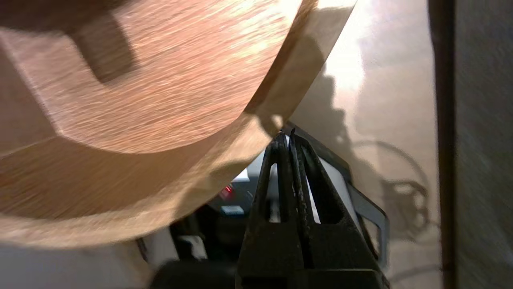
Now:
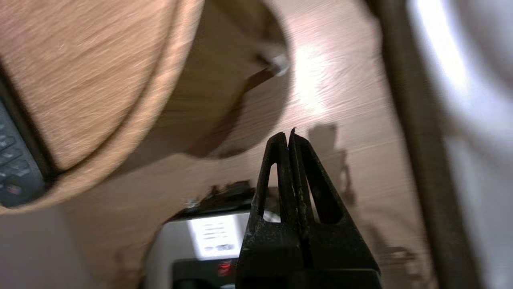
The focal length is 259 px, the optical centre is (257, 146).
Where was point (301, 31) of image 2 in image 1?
out of view
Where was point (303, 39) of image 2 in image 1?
out of view
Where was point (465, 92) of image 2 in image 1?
out of view
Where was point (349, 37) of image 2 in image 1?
out of view
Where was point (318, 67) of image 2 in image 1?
out of view
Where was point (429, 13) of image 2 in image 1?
out of view
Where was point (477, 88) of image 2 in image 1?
out of view
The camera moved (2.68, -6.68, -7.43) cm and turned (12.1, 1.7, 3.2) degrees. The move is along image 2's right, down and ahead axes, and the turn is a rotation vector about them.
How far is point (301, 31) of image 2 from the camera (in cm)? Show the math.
Match in image 1: out of view, so can't triangulate
Estimated depth: about 68.4 cm
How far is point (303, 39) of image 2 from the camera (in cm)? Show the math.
Match in image 1: out of view, so can't triangulate
Estimated depth: about 68.7 cm
